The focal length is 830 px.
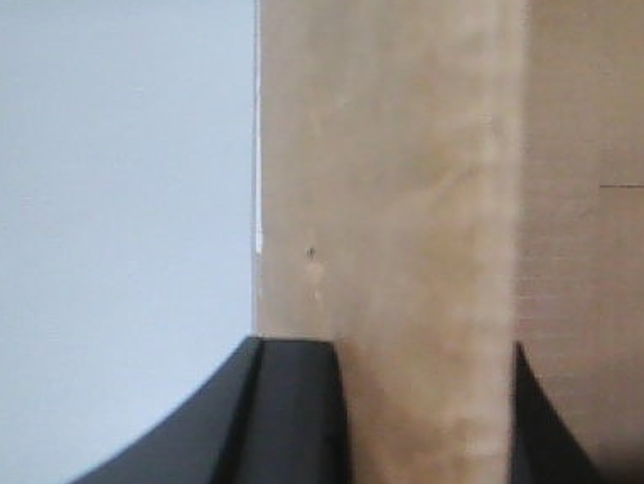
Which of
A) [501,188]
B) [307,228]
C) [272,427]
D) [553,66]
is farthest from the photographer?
[553,66]

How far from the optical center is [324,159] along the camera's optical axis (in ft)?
0.401

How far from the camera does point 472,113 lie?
0.225 feet

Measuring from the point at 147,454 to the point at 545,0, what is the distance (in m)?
0.290

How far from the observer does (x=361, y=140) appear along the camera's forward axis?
3.91 inches

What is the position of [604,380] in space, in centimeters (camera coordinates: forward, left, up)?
(33.3, -11.3, -5.6)

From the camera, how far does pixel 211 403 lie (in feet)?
0.302

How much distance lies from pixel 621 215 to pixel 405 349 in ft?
0.912

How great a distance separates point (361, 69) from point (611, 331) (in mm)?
267

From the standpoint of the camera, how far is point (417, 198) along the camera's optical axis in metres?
0.078

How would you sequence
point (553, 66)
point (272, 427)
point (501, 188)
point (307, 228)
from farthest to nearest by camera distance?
point (553, 66) > point (307, 228) > point (272, 427) > point (501, 188)

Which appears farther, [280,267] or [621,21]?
[621,21]

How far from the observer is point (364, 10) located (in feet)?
0.320

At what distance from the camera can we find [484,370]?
0.228 ft

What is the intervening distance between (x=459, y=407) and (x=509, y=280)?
12 mm

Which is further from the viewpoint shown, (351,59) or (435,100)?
(351,59)

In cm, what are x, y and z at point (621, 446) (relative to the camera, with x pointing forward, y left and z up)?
(33.5, -12.0, -8.2)

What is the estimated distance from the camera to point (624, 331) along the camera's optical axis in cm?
33.5

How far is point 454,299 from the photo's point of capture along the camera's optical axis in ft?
0.234

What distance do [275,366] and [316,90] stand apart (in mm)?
47

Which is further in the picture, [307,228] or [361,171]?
[307,228]

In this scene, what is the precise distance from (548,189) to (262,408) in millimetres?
255

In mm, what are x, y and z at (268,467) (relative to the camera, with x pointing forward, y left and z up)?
(82, 5, -22)
